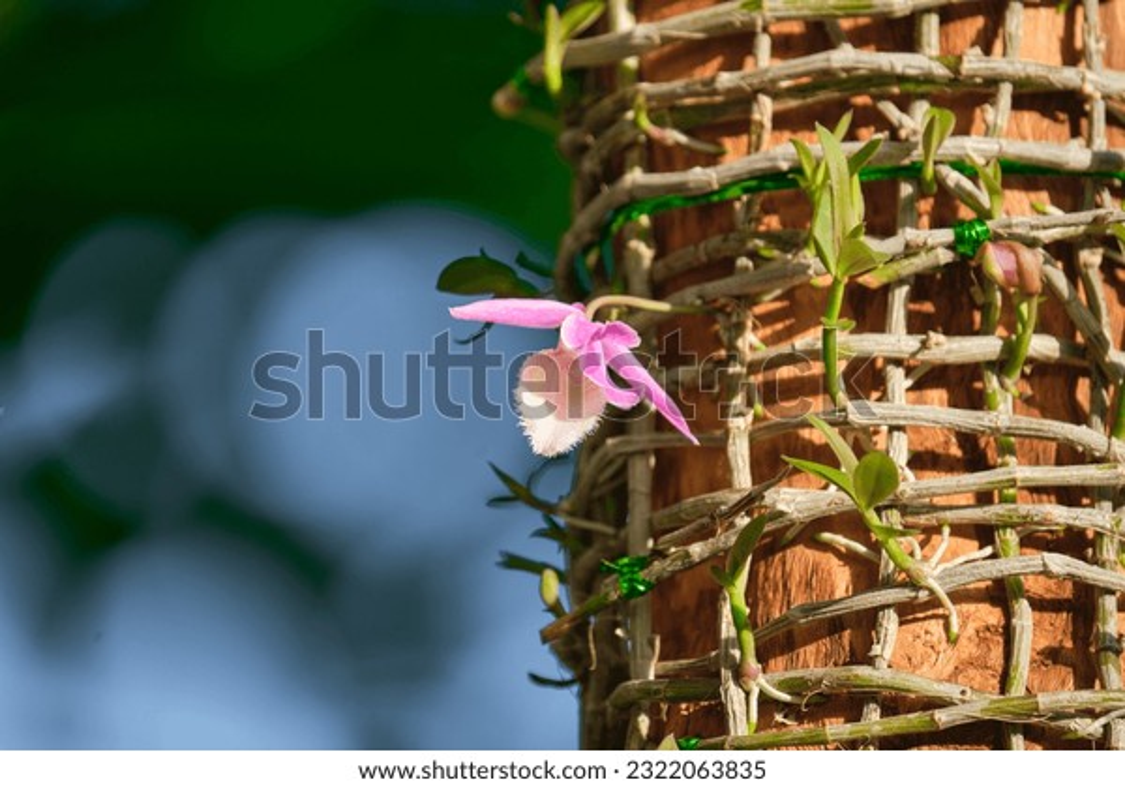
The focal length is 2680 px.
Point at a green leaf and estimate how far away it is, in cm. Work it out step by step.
Pixel: (837, 186)
Edges: (825, 128), (839, 246)
Size in the image = √((839 − 825)² + (246 − 128)²) = 119 px
True size ≈ 2.1 cm
Distance = focal length × true size ÷ size in the image = 2680 × 2.1 ÷ 119 = 47.3 cm
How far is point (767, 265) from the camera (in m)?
0.509
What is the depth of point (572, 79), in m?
0.562
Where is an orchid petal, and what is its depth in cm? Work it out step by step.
Pixel: (518, 312)
Edges: (450, 310), (582, 312)
Size in the image = √((582 − 450)² + (312 − 310)²) = 132 px
True size ≈ 2.4 cm
Distance = focal length × true size ÷ size in the image = 2680 × 2.4 ÷ 132 = 48.7 cm
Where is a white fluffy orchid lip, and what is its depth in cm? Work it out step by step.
Pixel: (557, 402)
Edges: (552, 351), (563, 453)
Size in the image = √((563 − 552)² + (453 − 351)²) = 103 px
True size ≈ 1.9 cm
Distance = focal length × true size ÷ size in the image = 2680 × 1.9 ÷ 103 = 49.4 cm
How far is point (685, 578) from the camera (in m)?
0.510
